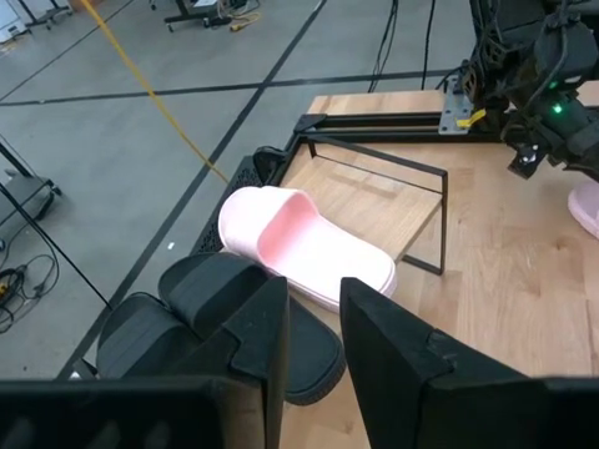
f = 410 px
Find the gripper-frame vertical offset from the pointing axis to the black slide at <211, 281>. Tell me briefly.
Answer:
It's 5.5 in down in the gripper's frame.
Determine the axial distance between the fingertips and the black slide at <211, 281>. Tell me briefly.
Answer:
I'd say 10.9 in.
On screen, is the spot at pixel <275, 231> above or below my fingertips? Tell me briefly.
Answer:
The spot at pixel <275, 231> appears above the fingertips in the frame.
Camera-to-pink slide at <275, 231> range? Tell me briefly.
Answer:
Depth: 17.9 in.
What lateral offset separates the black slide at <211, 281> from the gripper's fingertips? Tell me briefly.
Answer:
About 3.2 in to the left, I think.
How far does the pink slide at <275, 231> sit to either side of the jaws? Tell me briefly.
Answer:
It comes to 0.7 in to the left.
